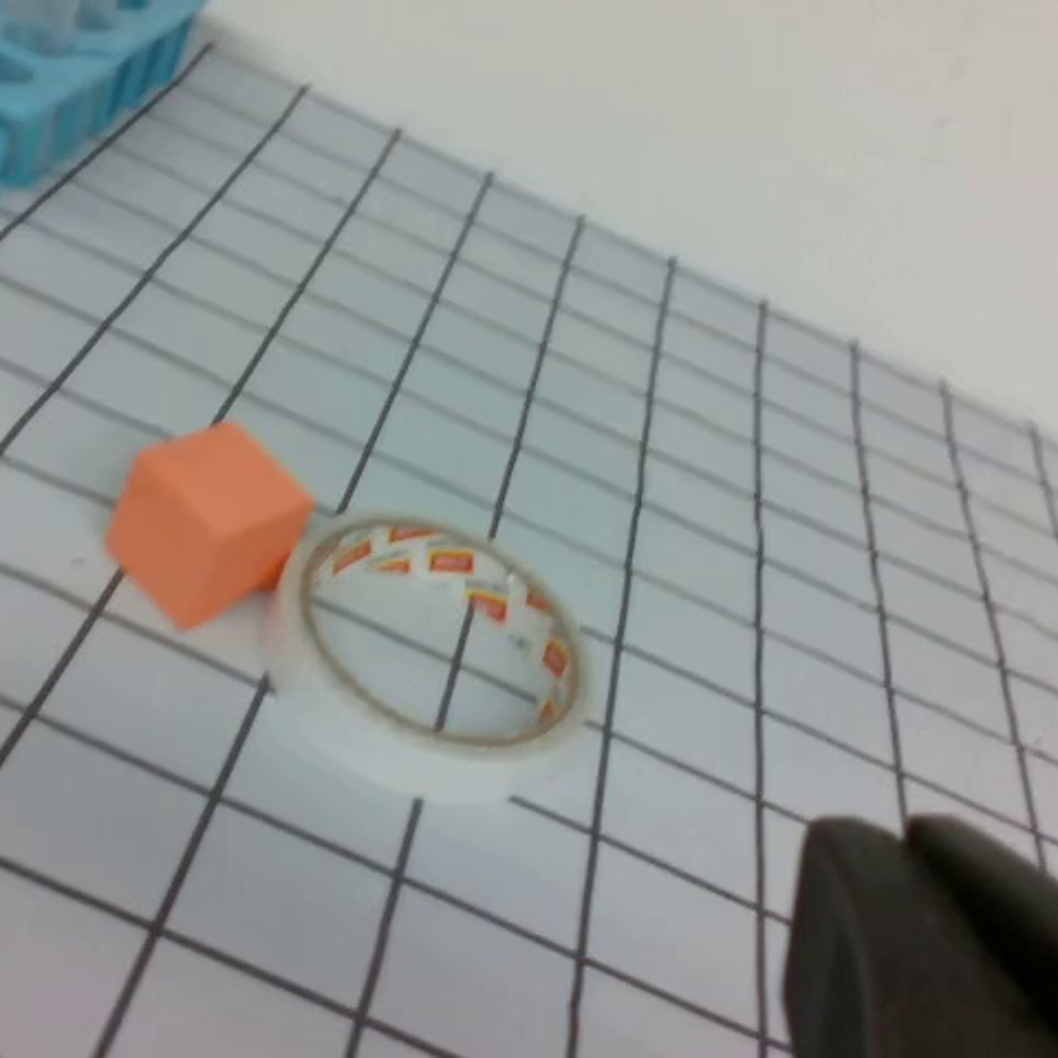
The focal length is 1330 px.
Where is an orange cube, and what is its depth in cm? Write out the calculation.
Location: (208, 523)
Opposite edges: (140, 587), (271, 456)
Size in pixels = sqrt((271 - 140)^2 + (587 - 456)^2) = 185 px
Physical size: about 4.9 cm
Distance from the camera = focal length * physical size / size in pixels = 1330 * 4.9 / 185 = 35.2 cm
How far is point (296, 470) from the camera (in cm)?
41.8
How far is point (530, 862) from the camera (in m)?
0.335
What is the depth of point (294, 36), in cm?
60.5
